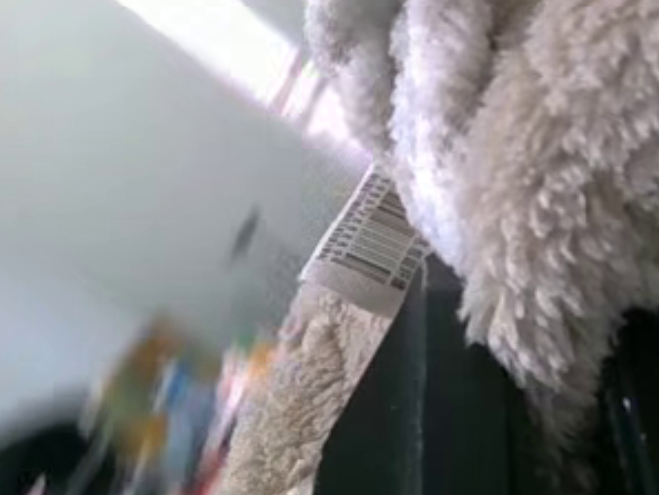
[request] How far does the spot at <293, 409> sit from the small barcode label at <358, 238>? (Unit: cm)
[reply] 2.4
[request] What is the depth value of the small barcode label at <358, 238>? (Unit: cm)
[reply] 10.3
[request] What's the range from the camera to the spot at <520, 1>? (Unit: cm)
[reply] 7.7
